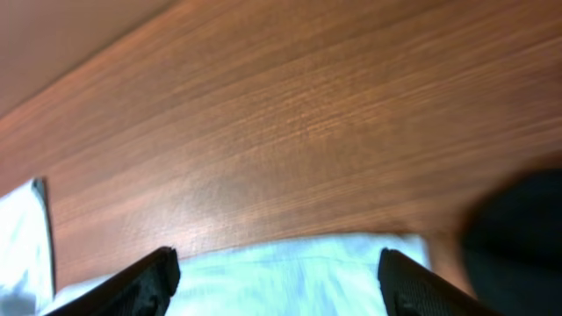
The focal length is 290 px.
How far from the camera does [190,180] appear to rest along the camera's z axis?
24.5 cm

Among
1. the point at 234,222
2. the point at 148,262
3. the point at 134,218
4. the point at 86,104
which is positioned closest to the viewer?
the point at 148,262

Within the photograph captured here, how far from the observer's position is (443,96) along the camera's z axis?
0.608ft

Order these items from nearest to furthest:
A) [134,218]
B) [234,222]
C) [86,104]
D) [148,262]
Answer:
[148,262] < [234,222] < [134,218] < [86,104]

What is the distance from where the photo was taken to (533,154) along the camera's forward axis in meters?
0.165

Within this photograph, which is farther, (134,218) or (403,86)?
(134,218)

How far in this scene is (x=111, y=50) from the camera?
29.7 centimetres

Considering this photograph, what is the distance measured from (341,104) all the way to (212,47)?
12.8 centimetres

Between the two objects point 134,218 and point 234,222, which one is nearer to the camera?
point 234,222

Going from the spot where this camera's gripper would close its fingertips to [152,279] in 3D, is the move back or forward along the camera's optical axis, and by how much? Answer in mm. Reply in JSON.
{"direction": "back", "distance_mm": 19}

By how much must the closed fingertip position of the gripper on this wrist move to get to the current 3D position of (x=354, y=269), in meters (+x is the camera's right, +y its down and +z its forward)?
(0.051, 0.041, 0.097)

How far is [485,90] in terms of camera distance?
17.7 centimetres

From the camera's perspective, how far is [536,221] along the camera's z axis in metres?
0.161

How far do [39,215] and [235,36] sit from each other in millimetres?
286

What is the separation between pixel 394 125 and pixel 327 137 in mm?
46

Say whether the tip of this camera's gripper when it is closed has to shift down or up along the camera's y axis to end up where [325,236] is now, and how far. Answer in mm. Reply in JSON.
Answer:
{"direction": "down", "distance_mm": 21}

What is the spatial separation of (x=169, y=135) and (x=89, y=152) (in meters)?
0.104

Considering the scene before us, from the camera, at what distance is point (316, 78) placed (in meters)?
0.216

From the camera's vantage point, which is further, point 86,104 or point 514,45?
point 86,104

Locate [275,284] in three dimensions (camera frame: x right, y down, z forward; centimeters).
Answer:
(-0.2, 9.4, 20.9)

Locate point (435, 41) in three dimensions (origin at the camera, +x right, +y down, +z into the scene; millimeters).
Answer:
(106, -78, 191)

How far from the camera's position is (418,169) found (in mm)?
185

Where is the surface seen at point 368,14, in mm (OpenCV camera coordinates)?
(66, -105, 208)

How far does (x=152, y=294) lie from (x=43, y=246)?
313mm

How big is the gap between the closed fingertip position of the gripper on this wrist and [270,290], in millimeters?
131

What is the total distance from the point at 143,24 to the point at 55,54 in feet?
0.315

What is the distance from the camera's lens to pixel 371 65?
20.3cm
